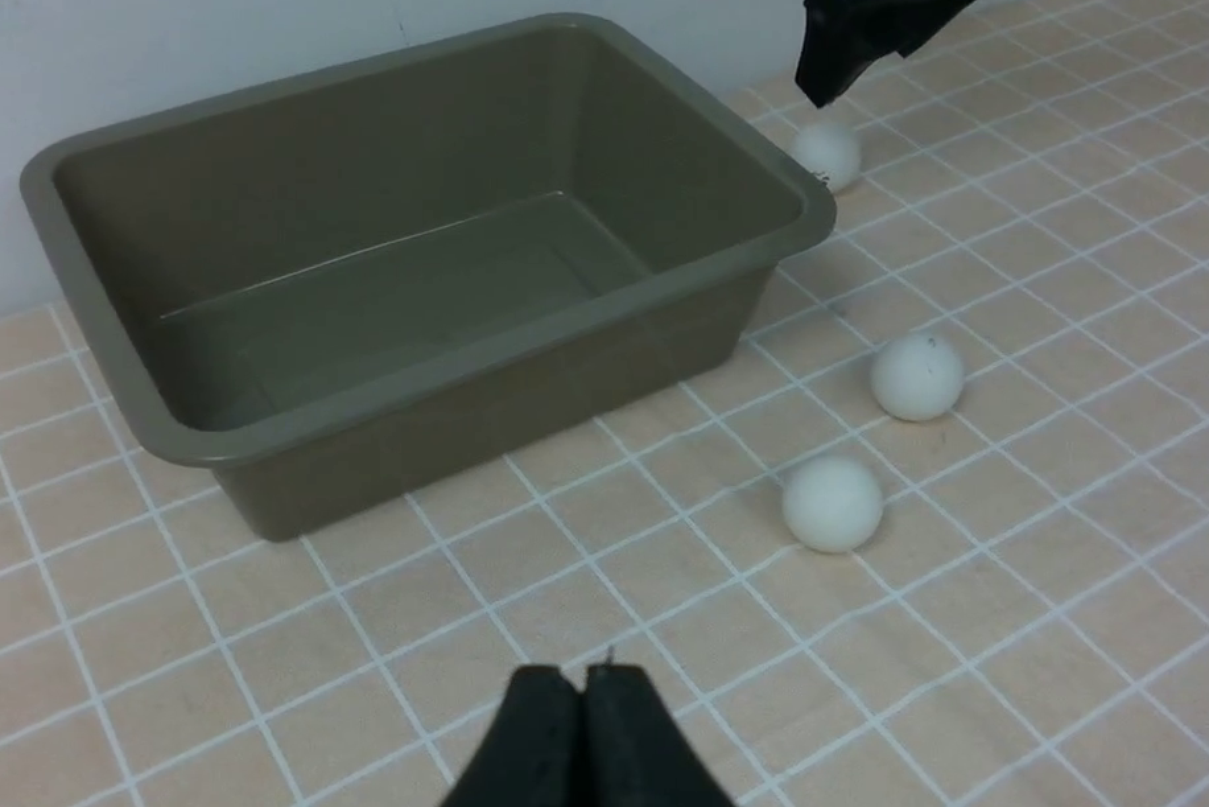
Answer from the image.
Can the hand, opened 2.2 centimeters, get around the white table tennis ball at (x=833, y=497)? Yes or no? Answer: No.
